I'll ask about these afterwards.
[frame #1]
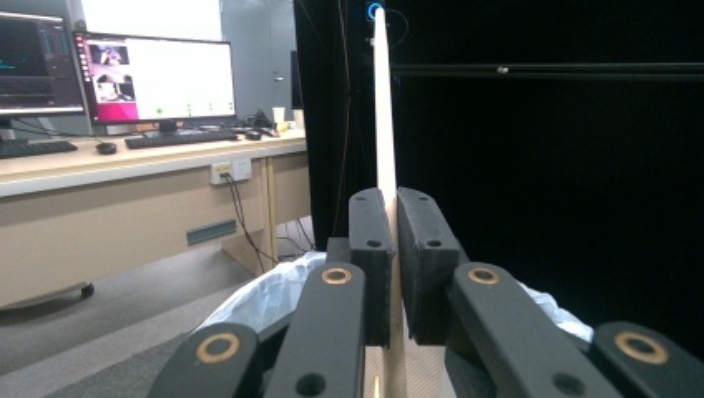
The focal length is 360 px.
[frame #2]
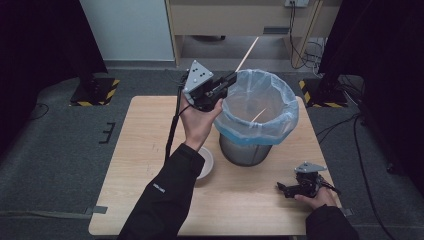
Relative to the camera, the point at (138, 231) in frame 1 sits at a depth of 1.32 metres.
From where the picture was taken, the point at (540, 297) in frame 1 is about 0.26 metres away.
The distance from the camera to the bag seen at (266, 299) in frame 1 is 0.27 metres.
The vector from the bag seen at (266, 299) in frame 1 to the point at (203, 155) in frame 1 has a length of 1.27 metres.
